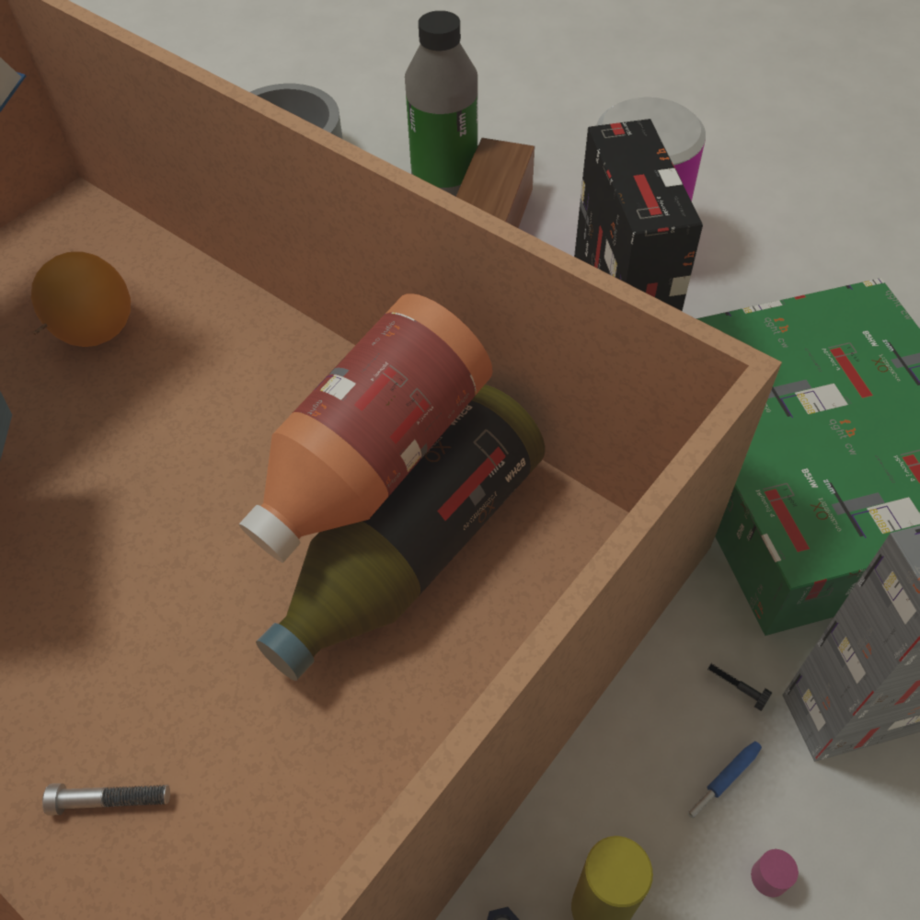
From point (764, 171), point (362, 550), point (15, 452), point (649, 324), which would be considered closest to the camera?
point (649, 324)

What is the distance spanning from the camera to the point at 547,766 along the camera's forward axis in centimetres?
50.8

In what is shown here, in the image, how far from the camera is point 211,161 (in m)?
0.64

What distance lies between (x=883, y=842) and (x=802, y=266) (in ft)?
1.37

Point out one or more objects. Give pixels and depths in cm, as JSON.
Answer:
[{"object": "box", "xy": [824, 449], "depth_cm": 55.7}]

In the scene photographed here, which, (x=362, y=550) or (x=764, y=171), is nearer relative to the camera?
(x=362, y=550)

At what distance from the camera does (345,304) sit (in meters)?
0.65

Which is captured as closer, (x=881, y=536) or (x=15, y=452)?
(x=881, y=536)

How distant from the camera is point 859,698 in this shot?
1.461 feet

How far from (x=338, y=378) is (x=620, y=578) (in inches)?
7.32

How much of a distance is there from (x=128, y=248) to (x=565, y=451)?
389mm

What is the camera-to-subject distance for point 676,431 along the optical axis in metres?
0.51

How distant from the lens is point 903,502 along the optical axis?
535mm

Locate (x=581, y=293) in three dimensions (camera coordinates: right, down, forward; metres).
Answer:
(0.062, -0.085, 0.489)

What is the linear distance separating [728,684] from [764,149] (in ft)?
1.59

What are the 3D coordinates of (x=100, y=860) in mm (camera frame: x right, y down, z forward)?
(-181, 201, 484)

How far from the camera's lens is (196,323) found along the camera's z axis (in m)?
0.70

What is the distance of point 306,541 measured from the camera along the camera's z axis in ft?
1.94
